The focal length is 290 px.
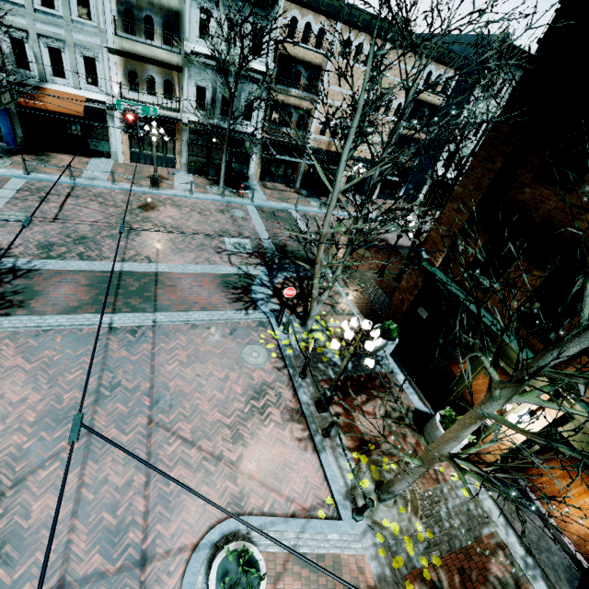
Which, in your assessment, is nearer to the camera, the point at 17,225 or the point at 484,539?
the point at 484,539

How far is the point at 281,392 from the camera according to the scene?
30.6 ft

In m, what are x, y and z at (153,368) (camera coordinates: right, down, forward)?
(-4.25, 2.23, 8.87)

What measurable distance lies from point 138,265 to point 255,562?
11.0m

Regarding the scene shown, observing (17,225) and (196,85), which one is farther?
(196,85)

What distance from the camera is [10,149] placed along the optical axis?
17.5 m

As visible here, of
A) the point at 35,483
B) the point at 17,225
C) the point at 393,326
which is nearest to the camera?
the point at 35,483

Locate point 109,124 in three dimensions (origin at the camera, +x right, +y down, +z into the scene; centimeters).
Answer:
(-1190, -1089, 1889)

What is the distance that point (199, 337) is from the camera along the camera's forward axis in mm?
10234

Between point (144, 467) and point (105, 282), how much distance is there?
716cm

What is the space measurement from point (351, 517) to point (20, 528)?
6.73m

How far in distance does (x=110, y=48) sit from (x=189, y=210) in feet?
32.4

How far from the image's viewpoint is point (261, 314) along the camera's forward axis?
11.9m

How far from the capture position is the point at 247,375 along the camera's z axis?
9.49m

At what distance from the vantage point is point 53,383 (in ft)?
25.6

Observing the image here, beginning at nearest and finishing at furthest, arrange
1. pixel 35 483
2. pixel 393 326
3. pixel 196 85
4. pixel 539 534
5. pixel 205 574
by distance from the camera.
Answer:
pixel 205 574 < pixel 35 483 < pixel 539 534 < pixel 393 326 < pixel 196 85

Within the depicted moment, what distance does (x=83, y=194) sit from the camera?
15836 millimetres

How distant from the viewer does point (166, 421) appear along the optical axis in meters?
7.78

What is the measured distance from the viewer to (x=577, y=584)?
7.00 meters

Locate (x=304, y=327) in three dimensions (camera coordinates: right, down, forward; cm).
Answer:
(38, 128, 1155)

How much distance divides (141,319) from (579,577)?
1392cm

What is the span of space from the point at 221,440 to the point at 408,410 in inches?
240
